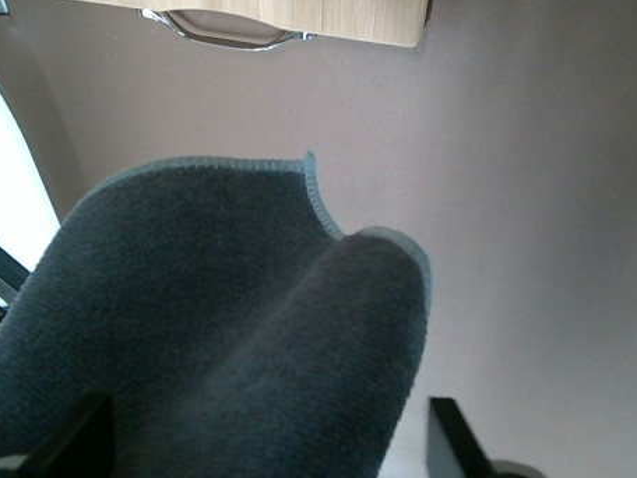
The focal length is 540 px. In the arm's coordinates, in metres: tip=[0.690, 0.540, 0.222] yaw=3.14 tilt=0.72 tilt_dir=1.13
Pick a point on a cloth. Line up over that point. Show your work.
Cloth: at (253, 336)
Where the gripper would land: (416, 74)
Offset right in the picture ~ -0.010 m
Offset up in the picture ~ 0.021 m, after correcting for the viewing angle (in raw pixels, the point is below the landing spot)
Picture right, in the arm's axes = (cos(yaw), sin(yaw)) = (cos(3.14), sin(3.14)) = (-1.000, 0.002)
Picture up, in the arm's axes = (-sin(yaw), cos(yaw)) = (-0.002, -1.000)
Move = offset right * picture right + offset up * picture up = -0.010 * (-1.000, 0.002) + 0.021 * (-0.002, -1.000) = (0.010, -0.021) m
Goal = tip + move = (0.690, 0.540) + (0.010, -0.021) = (0.700, 0.519) m
Distance to move = sqrt(0.010**2 + (-0.021)**2) = 0.023 m
Lined up before the move (within 0.02 m)? 0.023 >= 0.02, so no
